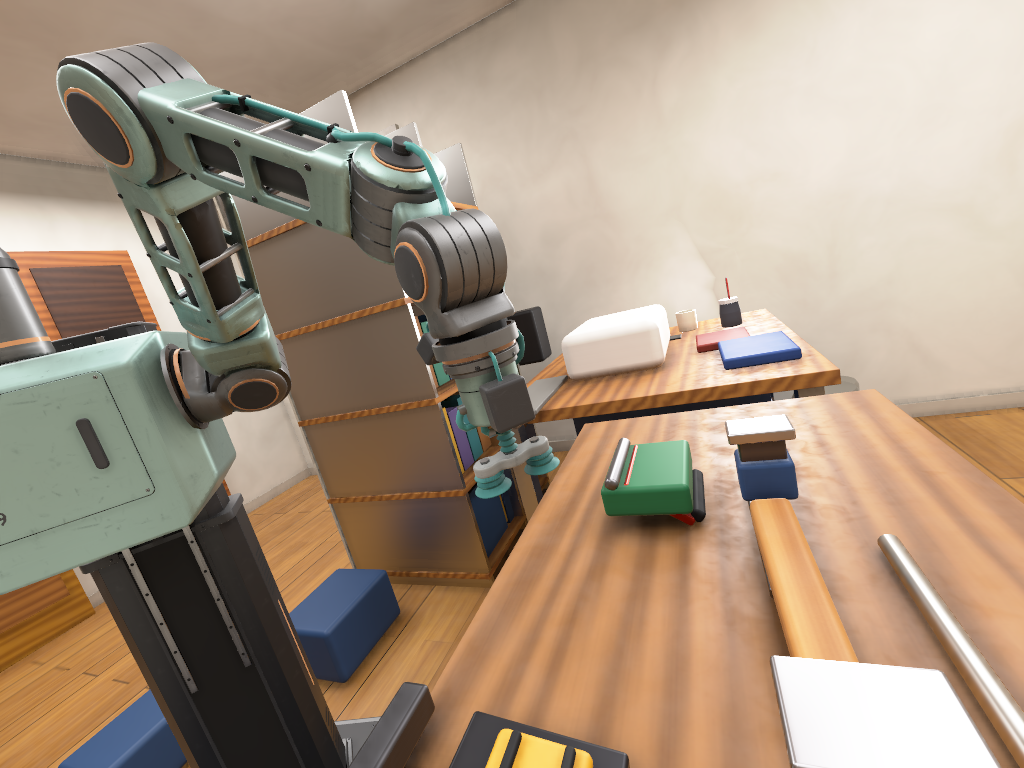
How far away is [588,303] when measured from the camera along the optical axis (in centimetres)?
277.2

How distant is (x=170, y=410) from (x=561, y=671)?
0.597 m

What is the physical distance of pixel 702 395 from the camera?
3.998ft

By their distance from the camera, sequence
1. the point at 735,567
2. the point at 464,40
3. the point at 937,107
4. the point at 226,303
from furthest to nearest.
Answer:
1. the point at 464,40
2. the point at 937,107
3. the point at 226,303
4. the point at 735,567

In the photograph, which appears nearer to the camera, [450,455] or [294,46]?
[450,455]

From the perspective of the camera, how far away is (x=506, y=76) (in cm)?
256.8

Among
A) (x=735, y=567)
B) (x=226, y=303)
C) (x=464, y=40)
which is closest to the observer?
(x=735, y=567)

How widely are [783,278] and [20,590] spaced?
437.6 centimetres

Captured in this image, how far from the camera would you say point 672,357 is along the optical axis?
164.5 centimetres

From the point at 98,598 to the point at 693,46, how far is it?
4586 millimetres

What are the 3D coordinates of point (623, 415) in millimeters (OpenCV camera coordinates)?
(473, 134, 1858)

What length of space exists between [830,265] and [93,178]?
4615mm

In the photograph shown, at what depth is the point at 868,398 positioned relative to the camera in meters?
0.839

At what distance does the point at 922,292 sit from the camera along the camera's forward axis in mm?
2169

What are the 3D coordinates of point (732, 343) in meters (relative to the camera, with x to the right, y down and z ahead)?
(0.740, -0.136, 1.468)

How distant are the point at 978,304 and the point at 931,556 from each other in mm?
2521

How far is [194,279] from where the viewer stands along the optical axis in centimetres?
48.7

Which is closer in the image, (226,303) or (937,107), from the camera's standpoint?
(226,303)

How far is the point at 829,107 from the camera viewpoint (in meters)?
2.098

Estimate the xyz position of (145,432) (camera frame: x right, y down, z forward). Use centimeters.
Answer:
(-48.3, 6.4, 57.7)

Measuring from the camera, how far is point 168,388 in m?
0.580

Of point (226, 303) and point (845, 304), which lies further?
point (845, 304)

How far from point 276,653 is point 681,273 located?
2500 millimetres
